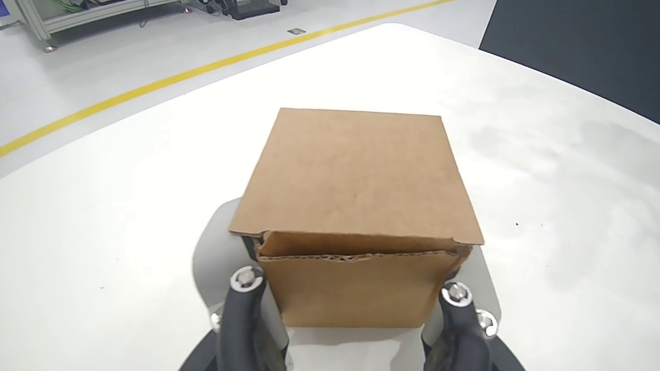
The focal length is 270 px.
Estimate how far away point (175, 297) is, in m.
0.16
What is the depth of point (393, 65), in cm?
36.6
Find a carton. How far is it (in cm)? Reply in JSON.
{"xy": [356, 188], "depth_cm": 10.5}
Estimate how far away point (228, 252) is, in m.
0.09
